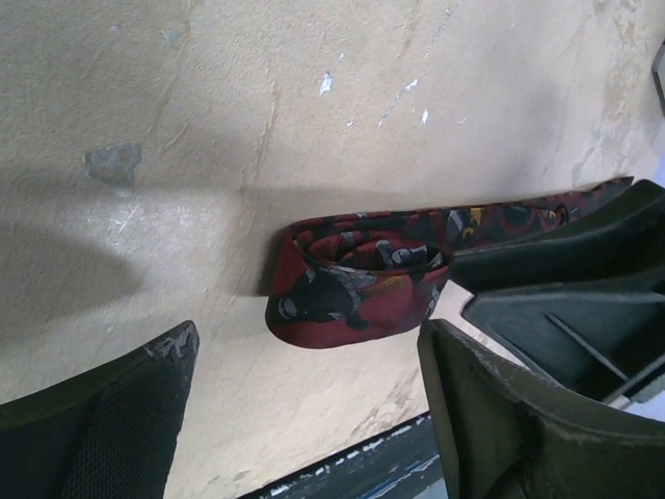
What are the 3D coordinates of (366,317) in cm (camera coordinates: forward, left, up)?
(18.3, -1.4, -2.8)

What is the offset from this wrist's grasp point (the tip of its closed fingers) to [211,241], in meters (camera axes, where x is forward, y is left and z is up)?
(0.021, 0.041, 0.029)

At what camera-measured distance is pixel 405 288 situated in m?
0.188

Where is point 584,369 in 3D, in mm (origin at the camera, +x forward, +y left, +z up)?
(206, -119, -57)

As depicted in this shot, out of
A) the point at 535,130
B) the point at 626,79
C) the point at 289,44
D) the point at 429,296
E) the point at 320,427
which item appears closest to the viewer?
the point at 289,44

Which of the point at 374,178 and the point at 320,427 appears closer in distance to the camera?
the point at 374,178

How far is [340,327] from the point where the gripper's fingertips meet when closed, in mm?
32

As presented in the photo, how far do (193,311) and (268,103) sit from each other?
85 millimetres

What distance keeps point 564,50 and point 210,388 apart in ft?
1.012

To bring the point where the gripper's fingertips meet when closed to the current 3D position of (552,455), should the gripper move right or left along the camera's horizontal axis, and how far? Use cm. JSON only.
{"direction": "right", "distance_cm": 3.9}

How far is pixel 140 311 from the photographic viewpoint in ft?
0.526

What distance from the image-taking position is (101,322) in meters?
0.152

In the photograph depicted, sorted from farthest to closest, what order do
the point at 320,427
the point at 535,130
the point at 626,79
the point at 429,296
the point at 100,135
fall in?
the point at 626,79 → the point at 535,130 → the point at 320,427 → the point at 429,296 → the point at 100,135

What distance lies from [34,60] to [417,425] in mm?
380

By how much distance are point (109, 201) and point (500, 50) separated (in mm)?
219

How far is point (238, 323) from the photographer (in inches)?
7.73

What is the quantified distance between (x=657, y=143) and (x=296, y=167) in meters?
0.630

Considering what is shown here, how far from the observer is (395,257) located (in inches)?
8.08

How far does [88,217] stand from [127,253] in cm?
1.8

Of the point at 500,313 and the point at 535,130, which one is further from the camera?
the point at 535,130

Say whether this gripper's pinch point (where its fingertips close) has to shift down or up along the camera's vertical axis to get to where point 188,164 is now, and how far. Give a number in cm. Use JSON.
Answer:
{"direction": "up", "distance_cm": 5.5}

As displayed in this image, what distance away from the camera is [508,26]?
0.244 meters

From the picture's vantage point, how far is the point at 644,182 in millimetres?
232

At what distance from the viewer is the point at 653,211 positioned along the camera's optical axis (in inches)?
8.64

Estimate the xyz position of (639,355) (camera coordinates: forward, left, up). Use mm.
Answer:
(193, -136, -47)

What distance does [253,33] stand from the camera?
0.147m

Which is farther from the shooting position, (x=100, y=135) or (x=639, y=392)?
(x=639, y=392)
